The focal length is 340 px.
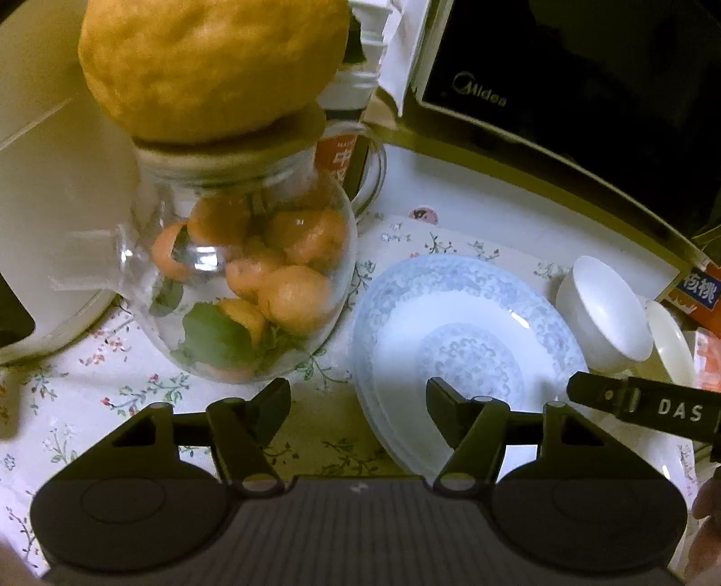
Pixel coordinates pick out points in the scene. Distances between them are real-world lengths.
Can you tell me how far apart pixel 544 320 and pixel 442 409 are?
171 mm

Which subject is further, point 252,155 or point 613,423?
point 613,423

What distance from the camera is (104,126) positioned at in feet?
0.409

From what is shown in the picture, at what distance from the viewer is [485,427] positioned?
79mm

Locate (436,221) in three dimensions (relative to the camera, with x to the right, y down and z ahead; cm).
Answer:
(8.1, -8.6, 33.1)

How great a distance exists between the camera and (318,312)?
0.176 metres

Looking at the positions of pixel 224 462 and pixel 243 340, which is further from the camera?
pixel 243 340

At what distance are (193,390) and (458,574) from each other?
0.170m

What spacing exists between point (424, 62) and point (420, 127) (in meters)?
0.099

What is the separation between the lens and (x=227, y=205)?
122 millimetres

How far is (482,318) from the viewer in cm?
24.3

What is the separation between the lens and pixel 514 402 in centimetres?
20.8

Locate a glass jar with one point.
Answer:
(244, 270)

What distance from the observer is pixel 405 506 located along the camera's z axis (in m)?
0.051

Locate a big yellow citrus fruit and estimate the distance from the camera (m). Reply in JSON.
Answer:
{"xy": [212, 62], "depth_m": 0.061}

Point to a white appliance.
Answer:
(48, 203)

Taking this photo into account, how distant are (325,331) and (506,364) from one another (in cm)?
13.5

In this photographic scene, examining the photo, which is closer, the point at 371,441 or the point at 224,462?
the point at 224,462

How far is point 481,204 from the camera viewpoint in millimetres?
306

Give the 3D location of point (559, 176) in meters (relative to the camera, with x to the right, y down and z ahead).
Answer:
(0.209, -0.134, 0.284)
